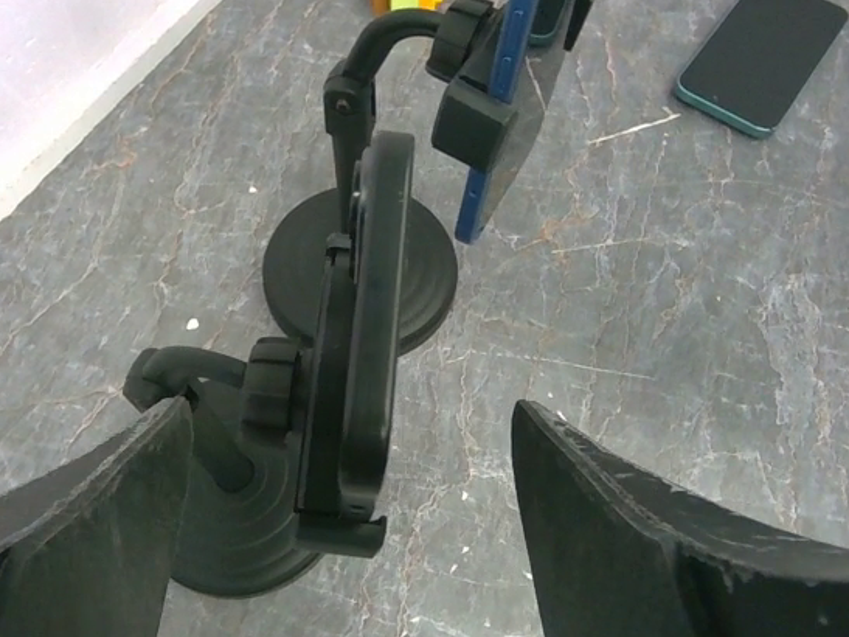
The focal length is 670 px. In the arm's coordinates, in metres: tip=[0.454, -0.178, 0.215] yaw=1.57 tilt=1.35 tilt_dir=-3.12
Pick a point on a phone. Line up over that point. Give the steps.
Phone: at (753, 64)
Where the gripper would land: (355, 418)
Offset right in the picture ≈ 0.253 m
Offset up in the picture ≈ 0.313 m
Picture right, in the arm's axes = (cos(yaw), sin(yaw)) = (cos(1.57), sin(1.57)) = (0.001, 1.000)
Picture up, in the arm's axes = (-sin(yaw), cos(yaw)) = (-1.000, 0.001)
Move = offset right · picture right + offset up · picture up = 0.253 · (0.001, 1.000) + 0.313 · (-1.000, 0.001) = (-0.313, 0.253) m
Goal = tip + move = (0.454, -0.178) + (-0.313, 0.253) = (0.141, 0.075) m
Length of the move = √((-0.313)² + 0.253²) = 0.402 m
Lined up to begin with (within 0.02 m)? 0.402 ≥ 0.02, so no
